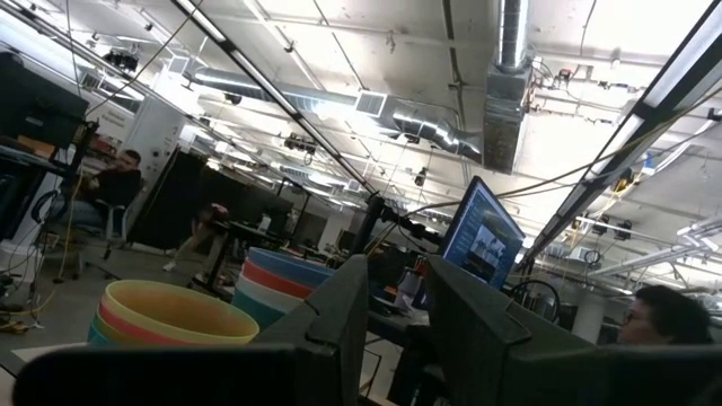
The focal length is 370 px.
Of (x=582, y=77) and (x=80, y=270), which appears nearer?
(x=582, y=77)

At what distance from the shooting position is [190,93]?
510.9 cm

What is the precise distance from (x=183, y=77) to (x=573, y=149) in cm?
469.0

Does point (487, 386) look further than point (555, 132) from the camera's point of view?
No

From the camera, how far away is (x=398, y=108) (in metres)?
3.907

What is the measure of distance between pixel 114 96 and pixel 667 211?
22.401ft

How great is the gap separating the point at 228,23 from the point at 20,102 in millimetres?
2134

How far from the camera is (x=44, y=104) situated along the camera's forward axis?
8.138 feet

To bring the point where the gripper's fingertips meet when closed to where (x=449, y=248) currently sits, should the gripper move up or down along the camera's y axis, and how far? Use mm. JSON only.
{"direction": "down", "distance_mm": 102}

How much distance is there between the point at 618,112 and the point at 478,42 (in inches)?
49.31

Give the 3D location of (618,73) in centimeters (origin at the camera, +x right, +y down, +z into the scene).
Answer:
(184.1, -96.3, 261.5)

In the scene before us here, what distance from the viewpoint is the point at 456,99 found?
3682 mm

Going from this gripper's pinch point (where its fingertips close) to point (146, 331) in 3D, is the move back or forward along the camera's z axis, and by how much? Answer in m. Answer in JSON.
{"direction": "forward", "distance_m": 0.134}

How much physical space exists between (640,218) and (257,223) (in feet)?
15.443

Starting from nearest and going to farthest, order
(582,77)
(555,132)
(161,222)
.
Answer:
1. (582,77)
2. (555,132)
3. (161,222)

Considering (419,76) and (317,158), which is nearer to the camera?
(419,76)

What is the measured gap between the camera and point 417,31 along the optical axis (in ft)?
9.947

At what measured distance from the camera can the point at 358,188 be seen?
5.410m

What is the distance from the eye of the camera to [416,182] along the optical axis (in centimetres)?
523.1

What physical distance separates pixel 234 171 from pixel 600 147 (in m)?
4.761

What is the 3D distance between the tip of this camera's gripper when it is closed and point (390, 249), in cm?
142.6

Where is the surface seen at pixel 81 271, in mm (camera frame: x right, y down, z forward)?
(-2836, 645, 3631)

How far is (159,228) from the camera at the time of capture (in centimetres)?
502.8

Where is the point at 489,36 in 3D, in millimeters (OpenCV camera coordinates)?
(963, -1314, 2800)

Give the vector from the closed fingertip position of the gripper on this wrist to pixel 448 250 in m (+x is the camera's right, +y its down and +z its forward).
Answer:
(0.234, 0.108, 0.950)

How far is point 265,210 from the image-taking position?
494.2cm

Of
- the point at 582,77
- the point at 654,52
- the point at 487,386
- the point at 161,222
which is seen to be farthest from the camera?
the point at 161,222
